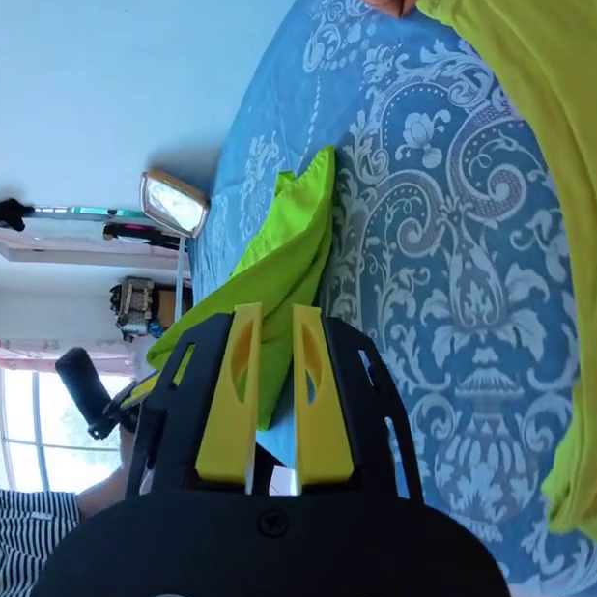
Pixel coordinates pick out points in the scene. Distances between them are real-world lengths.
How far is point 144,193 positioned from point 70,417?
5224 mm

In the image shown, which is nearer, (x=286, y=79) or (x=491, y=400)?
(x=491, y=400)

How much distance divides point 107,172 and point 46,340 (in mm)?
4552

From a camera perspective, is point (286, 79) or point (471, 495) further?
point (286, 79)

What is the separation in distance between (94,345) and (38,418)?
218.5 cm

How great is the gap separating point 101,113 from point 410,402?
1966mm

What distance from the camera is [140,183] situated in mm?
1758

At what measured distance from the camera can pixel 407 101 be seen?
1.103ft

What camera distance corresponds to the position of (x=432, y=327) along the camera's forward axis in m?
0.302

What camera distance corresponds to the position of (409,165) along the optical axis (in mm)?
343

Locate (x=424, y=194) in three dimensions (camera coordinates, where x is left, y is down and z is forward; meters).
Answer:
(-0.165, -0.135, 0.321)

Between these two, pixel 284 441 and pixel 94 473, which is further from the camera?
pixel 94 473

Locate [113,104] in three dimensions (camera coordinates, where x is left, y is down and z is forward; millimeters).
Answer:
(1022, -1138, 1100)

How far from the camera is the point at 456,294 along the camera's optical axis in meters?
0.277

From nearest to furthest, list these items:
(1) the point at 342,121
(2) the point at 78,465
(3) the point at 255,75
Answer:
1. (1) the point at 342,121
2. (3) the point at 255,75
3. (2) the point at 78,465

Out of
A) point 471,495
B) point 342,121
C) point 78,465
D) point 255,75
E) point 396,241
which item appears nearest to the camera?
point 471,495

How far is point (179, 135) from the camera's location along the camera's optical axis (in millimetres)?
1457

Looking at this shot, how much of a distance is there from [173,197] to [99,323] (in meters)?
4.155

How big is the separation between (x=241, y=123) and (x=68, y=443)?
21.417ft

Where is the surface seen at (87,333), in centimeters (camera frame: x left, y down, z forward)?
(417.6, 64.9, 433.7)

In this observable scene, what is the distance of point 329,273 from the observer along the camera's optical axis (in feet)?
1.662

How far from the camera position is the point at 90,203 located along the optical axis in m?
1.965

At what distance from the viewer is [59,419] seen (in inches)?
152.55
